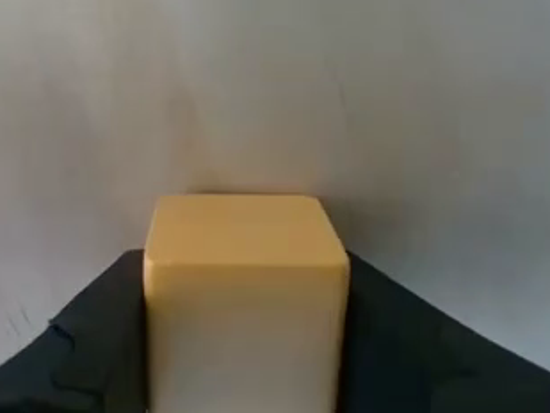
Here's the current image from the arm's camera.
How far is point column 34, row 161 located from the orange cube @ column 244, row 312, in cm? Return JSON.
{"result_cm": 5.6}
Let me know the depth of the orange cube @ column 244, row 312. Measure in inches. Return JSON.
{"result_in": 3.4}
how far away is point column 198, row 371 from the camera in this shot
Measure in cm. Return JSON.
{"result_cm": 8.9}
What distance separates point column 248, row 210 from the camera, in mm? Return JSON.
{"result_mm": 105}
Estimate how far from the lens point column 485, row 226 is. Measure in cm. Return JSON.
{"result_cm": 11.9}
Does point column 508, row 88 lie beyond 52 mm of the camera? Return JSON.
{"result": true}
